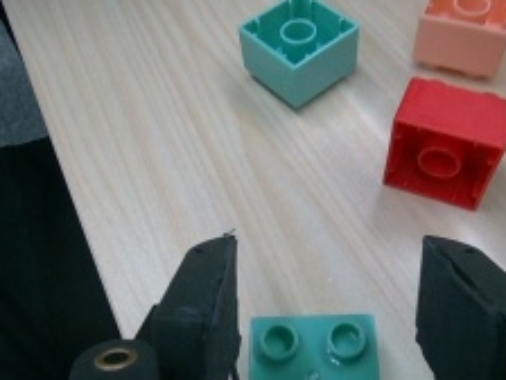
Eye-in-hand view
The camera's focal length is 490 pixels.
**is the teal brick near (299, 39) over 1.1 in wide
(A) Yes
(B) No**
(A)

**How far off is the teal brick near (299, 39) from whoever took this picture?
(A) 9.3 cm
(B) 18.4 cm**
(B)

